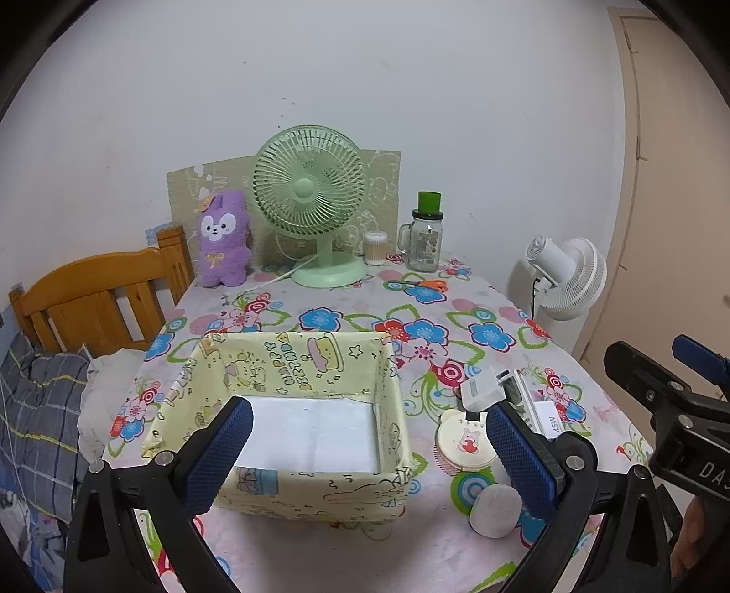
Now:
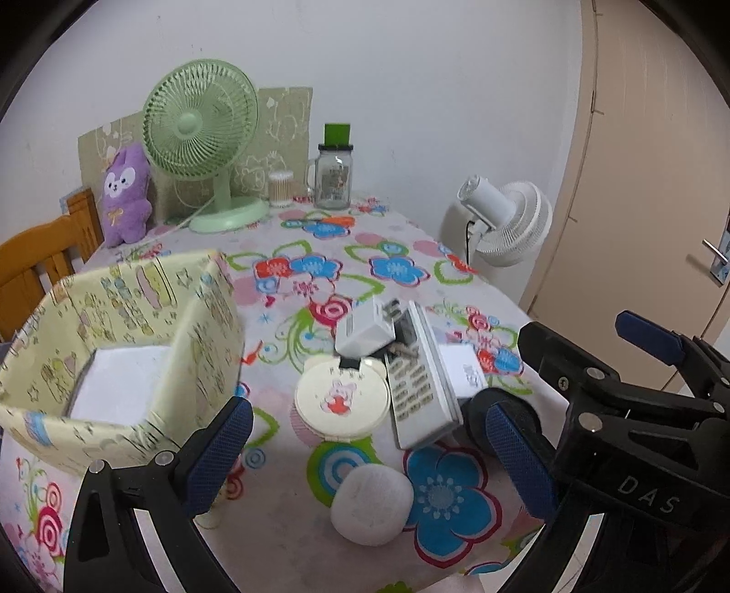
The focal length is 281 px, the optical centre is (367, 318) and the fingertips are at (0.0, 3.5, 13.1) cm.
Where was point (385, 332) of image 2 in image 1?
[501, 395]
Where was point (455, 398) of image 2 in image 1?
[546, 440]
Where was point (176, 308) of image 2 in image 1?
[342, 372]
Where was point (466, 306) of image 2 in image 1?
[544, 368]
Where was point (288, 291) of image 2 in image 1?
[411, 355]
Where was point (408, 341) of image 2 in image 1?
[514, 400]
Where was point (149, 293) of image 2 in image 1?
[317, 358]
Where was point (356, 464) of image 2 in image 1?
[483, 486]
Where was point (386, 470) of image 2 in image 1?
[507, 487]
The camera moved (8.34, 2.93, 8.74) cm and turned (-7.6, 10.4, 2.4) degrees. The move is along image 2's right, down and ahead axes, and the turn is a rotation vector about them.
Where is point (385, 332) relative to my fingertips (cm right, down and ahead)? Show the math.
In image 1: (501, 395)
Lens distortion: too large to triangulate
Depth ≈ 22.4 cm
Right of the camera = (x − centre x) × depth ÷ focal length = (385 − 367) × 22.4 ÷ 281 = 1.4 cm
Down from the camera = (y − centre y) × depth ÷ focal length = (332 − 318) × 22.4 ÷ 281 = 1.1 cm
From the fingertips = (right, down, depth) − fingertips = (1.4, 1.1, 22.4) − (0.0, 3.5, 13.1) = (1.4, -2.4, 9.3) cm
Is that point where the fingertips would close? no
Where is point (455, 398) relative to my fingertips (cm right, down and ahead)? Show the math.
In image 1: (546, 440)
Lens distortion: too large to triangulate
Depth ≈ 18.1 cm
Right of the camera ≈ 6.0 cm
Down from the camera ≈ 5.5 cm
From the fingertips = (right, down, depth) − fingertips = (6.0, 5.5, 18.1) − (0.0, 3.5, 13.1) = (6.0, 2.0, 5.0) cm
Is that point where the fingertips would close? no
